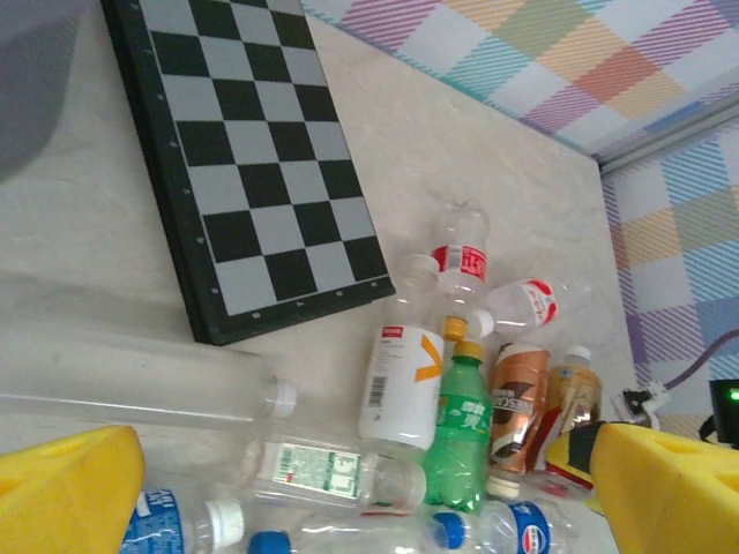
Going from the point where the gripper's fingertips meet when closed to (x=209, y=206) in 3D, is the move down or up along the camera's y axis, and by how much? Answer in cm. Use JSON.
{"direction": "up", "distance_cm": 9.1}

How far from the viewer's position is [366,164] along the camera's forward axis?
1.672 feet

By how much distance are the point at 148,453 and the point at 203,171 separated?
214 millimetres

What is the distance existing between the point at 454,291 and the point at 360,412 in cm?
16.1

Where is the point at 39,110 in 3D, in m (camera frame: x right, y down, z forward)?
(-0.197, -0.103, 0.274)

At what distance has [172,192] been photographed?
0.337 m

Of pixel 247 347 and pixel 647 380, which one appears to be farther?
pixel 647 380

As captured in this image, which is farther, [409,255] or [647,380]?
[647,380]

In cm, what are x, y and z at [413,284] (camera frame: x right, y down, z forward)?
(5.2, 0.6, 46.0)

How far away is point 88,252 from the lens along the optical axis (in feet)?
1.089

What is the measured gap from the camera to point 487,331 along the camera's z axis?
0.491m

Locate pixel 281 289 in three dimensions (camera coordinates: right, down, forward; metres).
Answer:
(-0.066, 0.009, 0.367)

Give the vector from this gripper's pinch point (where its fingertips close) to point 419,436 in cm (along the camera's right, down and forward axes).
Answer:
(4.6, 9.6, 28.1)

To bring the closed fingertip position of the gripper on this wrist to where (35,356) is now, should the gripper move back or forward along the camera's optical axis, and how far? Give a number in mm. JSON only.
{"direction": "forward", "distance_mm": 161}

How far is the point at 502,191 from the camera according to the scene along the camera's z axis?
0.643m

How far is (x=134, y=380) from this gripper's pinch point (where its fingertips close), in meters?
0.235

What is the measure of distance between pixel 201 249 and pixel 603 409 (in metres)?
0.596

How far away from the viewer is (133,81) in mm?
353

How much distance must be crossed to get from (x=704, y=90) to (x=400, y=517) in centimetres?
77.5

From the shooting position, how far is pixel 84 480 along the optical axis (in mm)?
75

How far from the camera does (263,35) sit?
0.422 m

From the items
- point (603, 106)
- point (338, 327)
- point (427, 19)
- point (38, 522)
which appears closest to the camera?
point (38, 522)

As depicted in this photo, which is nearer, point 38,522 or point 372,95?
point 38,522

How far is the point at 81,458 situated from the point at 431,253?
0.456 m

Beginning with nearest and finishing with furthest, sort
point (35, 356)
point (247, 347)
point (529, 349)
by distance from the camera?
1. point (35, 356)
2. point (247, 347)
3. point (529, 349)

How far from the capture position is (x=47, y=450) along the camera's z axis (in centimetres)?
7.8

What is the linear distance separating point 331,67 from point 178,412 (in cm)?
40.9
